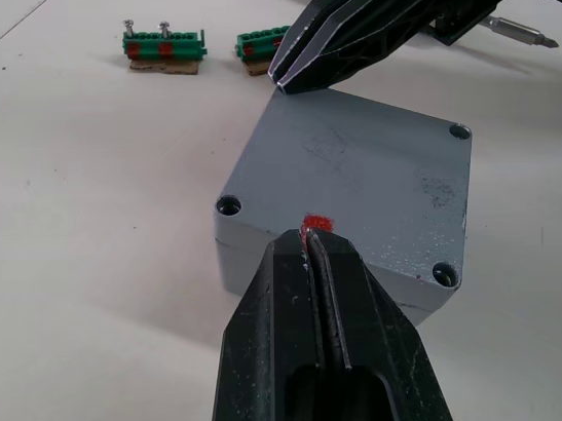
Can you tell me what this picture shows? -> Black gripper fingers are at a grey box with holes in its corners on a pale surface, with small green blocks and a metal-tipped tool nearby.
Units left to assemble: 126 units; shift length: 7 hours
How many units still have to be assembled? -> 126 units
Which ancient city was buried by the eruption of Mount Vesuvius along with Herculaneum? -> Pompeii was buried by the eruption in AD 79.
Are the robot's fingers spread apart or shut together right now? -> The gripper is open, with its fingers apart.
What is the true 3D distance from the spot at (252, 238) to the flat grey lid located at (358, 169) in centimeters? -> Around 4.3 cm, point to point.
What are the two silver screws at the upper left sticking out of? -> A green block with red marks
